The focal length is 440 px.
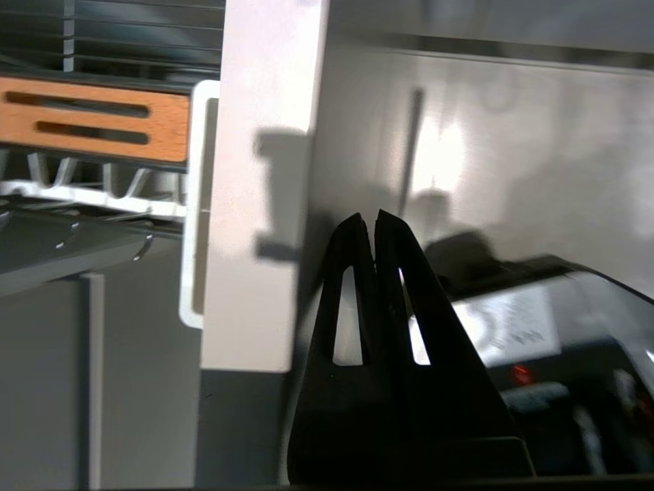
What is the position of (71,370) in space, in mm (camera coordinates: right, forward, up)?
(-278, 484, -137)

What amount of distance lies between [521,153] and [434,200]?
6.77 inches

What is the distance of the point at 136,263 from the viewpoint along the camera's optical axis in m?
0.573

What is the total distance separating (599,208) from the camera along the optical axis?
29.98 inches

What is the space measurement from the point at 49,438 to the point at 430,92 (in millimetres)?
753

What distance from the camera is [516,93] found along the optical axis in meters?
0.766

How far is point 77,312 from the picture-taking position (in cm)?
48.3

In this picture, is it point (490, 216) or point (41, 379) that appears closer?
point (41, 379)

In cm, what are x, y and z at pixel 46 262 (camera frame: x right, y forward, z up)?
(-27.4, 43.6, -1.7)

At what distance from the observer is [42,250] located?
0.448m

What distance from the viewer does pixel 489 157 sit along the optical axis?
79.1cm

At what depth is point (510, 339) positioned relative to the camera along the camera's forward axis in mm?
596

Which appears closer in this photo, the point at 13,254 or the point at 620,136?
the point at 13,254

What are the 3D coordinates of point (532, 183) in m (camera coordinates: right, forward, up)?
(0.368, 0.782, 0.111)

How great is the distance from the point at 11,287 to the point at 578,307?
0.639 meters

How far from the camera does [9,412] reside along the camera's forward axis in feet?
1.364

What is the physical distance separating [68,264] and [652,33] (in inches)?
28.37

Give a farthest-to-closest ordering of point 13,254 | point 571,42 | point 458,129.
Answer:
point 458,129, point 571,42, point 13,254

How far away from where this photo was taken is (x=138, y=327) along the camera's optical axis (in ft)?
1.947

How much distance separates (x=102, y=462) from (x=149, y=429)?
3.79 inches

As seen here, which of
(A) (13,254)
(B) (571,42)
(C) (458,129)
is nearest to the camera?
(A) (13,254)

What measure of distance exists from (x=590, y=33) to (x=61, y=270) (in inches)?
26.52

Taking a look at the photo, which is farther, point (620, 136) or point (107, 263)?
point (620, 136)
